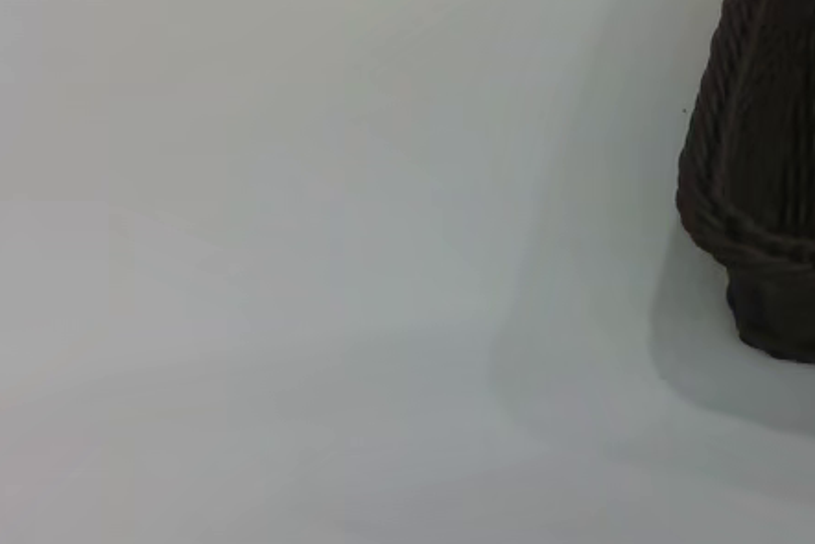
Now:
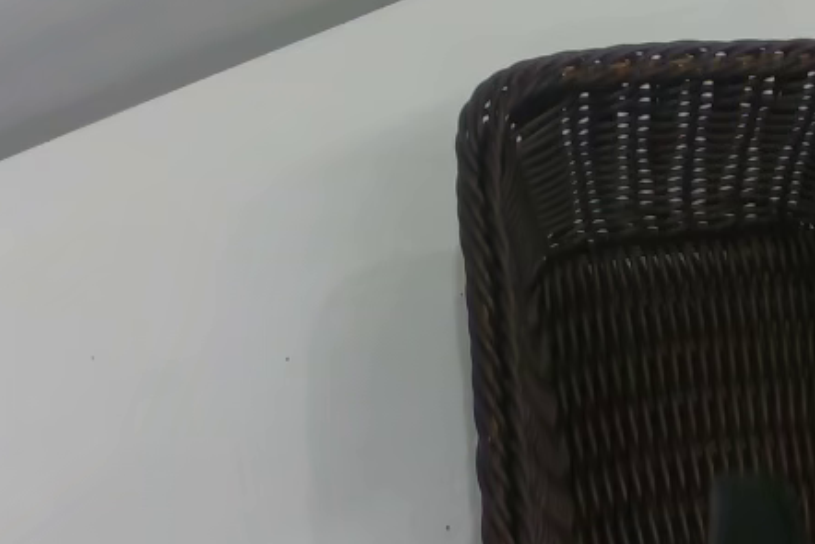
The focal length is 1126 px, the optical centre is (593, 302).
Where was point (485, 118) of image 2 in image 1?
out of view
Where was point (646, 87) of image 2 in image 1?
out of view
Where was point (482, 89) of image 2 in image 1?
out of view
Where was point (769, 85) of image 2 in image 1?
out of view
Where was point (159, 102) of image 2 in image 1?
out of view
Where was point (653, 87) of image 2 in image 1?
out of view
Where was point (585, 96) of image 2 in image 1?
out of view
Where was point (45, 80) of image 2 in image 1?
out of view
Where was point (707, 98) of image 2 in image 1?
out of view
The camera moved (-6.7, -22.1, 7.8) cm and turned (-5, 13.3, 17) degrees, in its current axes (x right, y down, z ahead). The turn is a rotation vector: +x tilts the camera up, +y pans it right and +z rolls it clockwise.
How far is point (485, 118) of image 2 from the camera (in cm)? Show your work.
Match in image 1: out of view, so can't triangulate
Estimated depth ≈ 42.6 cm
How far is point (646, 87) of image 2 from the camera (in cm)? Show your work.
Match in image 1: out of view, so can't triangulate
Estimated depth ≈ 44.6 cm
